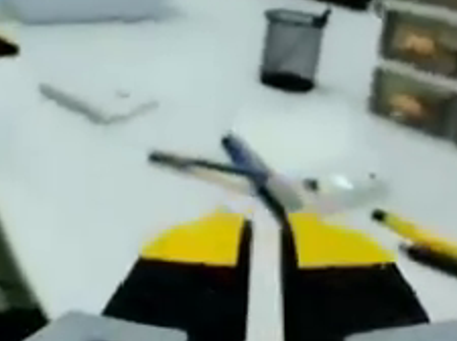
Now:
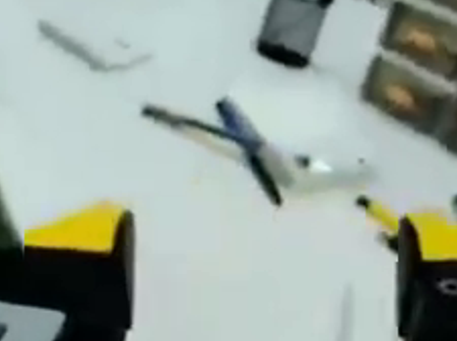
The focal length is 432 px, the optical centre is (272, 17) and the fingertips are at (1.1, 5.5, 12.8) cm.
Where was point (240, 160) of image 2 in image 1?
[249, 193]
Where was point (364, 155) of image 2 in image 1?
[375, 169]
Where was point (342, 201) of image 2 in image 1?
[358, 219]
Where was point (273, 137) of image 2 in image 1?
[280, 165]
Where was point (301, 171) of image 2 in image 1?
[311, 195]
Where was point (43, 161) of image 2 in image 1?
[54, 219]
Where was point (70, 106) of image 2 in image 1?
[76, 163]
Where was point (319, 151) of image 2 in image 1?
[328, 172]
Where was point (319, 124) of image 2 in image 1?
[327, 145]
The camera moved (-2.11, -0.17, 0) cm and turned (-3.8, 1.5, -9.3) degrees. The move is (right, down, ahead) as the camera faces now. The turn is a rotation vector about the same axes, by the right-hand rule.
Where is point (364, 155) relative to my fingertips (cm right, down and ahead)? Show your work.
Same point in image 1: (375, 169)
Lens distortion: large, but it mostly cancels out here
With the camera's turn undone = (375, 169) rotated by (3.8, -1.5, 9.3) degrees = (338, 150)
Disparity in x = 338 - 364 = -26 px
Pixels from centre = 338 - 272 = 66 px
Depth = (focal length * move right - pixels from centre * move ahead) / disparity = (432 * (-2.11) - 66 * 0) / (-26) = (-911.52 - 0) / (-26) = -911.52 / (-26) = 35.1 cm
Right of the camera ≈ 7.9 cm
Down from the camera ≈ 11.9 cm
Offset = (right, down, depth) - fingertips = (7.9, 11.9, 35.1) - (1.1, 5.5, 12.8) = (6.8, 6.4, 22.3) cm
Would the fingertips close on that exact spot? no
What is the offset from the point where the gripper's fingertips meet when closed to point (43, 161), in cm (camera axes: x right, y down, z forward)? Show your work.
Same point in image 1: (54, 219)
Lens distortion: too large to triangulate
Depth ≈ 23.9 cm
Right of the camera ≈ -14.7 cm
Down from the camera ≈ 9.3 cm
Offset = (right, down, depth) - fingertips = (-14.7, 9.3, 23.9) - (1.1, 5.5, 12.8) = (-15.8, 3.8, 11.1) cm
Would the fingertips close on that exact spot? no
